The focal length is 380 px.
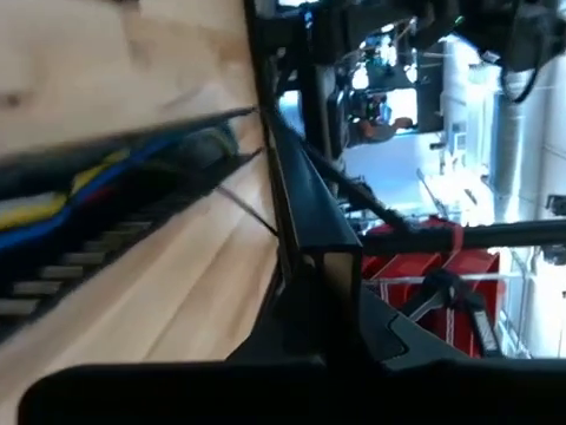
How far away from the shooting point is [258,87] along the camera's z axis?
0.614 metres

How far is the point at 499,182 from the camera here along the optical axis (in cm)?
401.4

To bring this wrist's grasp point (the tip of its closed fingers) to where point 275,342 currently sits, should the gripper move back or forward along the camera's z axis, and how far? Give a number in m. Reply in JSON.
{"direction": "back", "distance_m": 0.047}

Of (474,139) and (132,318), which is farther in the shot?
(474,139)

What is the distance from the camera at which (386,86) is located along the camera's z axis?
4.020 metres

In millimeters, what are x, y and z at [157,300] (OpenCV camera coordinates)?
(-93, 65, 285)

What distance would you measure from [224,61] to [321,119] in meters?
0.531

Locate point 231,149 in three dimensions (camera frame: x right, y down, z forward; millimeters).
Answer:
(-61, -75, 459)

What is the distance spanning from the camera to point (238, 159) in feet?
1.566

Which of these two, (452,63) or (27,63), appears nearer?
(27,63)

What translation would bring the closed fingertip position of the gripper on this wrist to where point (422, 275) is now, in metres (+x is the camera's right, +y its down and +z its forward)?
(0.718, 0.310, 1.863)

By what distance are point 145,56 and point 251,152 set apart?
0.260 metres

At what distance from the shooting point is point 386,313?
73 mm

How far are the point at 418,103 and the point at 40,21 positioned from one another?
14.587 feet

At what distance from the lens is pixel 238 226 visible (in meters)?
0.482

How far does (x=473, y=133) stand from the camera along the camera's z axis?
4140 mm

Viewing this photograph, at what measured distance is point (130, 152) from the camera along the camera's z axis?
26.4cm

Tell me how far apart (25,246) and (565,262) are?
14.021 ft

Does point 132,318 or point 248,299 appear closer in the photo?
point 132,318

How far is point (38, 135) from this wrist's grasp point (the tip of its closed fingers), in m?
0.166

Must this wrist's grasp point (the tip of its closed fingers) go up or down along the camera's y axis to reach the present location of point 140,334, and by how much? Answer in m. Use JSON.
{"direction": "down", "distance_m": 0.063}

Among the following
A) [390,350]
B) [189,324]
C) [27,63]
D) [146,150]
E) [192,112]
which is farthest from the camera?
[192,112]

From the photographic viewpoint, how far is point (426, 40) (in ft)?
1.423

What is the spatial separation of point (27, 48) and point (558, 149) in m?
4.478

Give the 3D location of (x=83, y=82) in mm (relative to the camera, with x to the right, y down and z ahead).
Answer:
(-116, -76, 224)

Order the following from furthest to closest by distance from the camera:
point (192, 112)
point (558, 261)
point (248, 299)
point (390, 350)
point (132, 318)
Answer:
point (558, 261) > point (248, 299) > point (192, 112) > point (132, 318) > point (390, 350)

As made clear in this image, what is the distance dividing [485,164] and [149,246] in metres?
4.565
